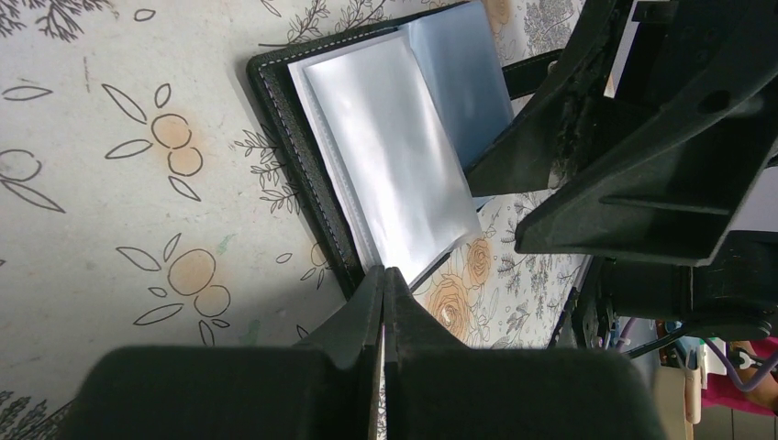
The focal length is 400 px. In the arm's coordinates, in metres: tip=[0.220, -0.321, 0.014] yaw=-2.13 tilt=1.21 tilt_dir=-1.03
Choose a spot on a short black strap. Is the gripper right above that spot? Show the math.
Short black strap: at (525, 73)
Where the gripper would land: (369, 273)
Offset right in the image: about 0.102 m
Offset up in the image: about 0.116 m
Image right, in the arm's axes = (cos(yaw), sin(yaw)) = (cos(-2.13), sin(-2.13)) = (-0.531, -0.848)
Image up, in the arm's axes = (-sin(yaw), cos(yaw)) = (0.848, -0.531)
Move = offset right * image right + offset up * image up = 0.102 * (-0.531, -0.848) + 0.116 * (0.848, -0.531) = (0.044, -0.148) m
Target = tip + move = (0.220, -0.321) + (0.044, -0.148) = (0.264, -0.469) m
Length of the move = sqrt(0.044^2 + (-0.148)^2) = 0.154 m
Lined up (within 0.02 m)? 0.154 >= 0.02, so no
